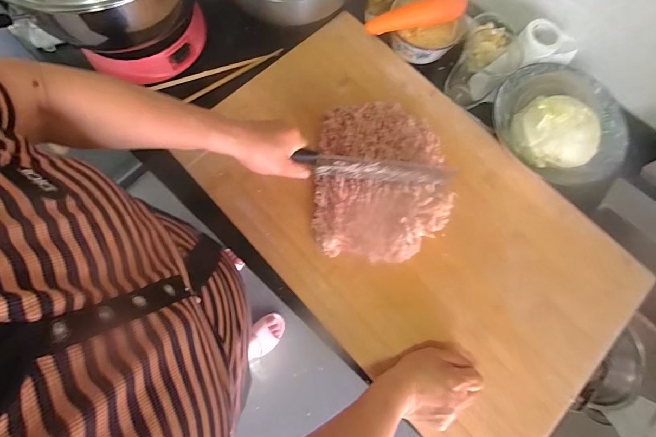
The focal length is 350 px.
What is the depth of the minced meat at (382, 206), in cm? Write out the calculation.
Opposite edges: (381, 102), (381, 263)
Real size: about 23.9 cm
Size in the image = 263 - 102 = 161 px
Depth = focal length * real size / size in the image = 350 * 23.9 / 161 = 52.0 cm
